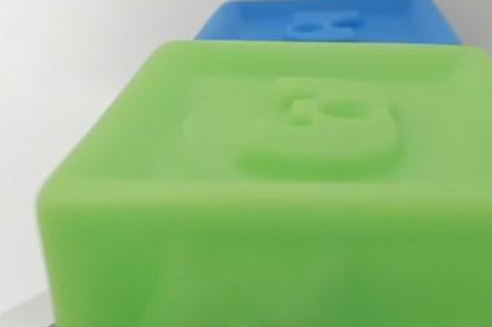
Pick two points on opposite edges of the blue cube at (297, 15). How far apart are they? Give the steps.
Actual size ≈ 5.6 cm
Edge pixels: (214, 14), (444, 19)
Size in the image = √((444 − 214)² + (19 − 14)²) = 230 px
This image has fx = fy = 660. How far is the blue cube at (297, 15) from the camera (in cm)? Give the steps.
Distance from the camera = focal length × actual size / size in the image = 660 × 5.6 / 230 = 16.1 cm
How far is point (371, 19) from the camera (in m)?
0.160
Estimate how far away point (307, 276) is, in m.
0.075
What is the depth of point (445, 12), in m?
0.175
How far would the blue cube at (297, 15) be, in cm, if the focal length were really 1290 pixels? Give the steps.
Distance from the camera = focal length × actual size / size in the image = 1290 × 5.6 / 230 = 31.4 cm
